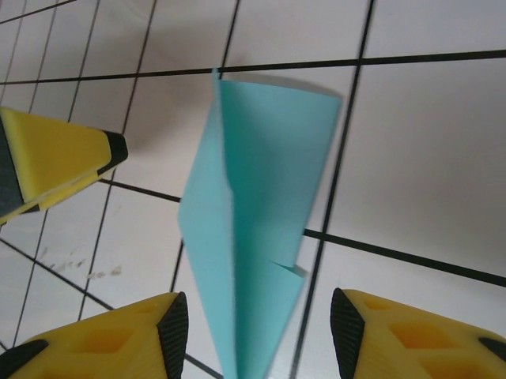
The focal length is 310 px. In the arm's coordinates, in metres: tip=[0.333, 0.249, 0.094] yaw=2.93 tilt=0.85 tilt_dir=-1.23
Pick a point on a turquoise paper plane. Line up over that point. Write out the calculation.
Turquoise paper plane: pixel (251, 185)
Where the gripper would land: (341, 289)
Gap right in the image ≈ -0.052 m
Gap up in the image ≈ 0.062 m
Image right, in the arm's axes = (cos(yaw), sin(yaw)) = (cos(2.93), sin(2.93)) = (-0.978, 0.210)
Image up, in the arm's axes = (-sin(yaw), cos(yaw)) = (-0.210, -0.978)
Move = gap right × image right + gap up × image up = -0.052 × (-0.978, 0.210) + 0.062 × (-0.210, -0.978) = (0.038, -0.072) m
Target = tip + move = (0.333, 0.249) + (0.038, -0.072) = (0.371, 0.177) m
Distance to move = √(0.038² + (-0.072)²) = 0.081 m
Already lined up (within 0.02 m)? 0.081 ≥ 0.02, so no
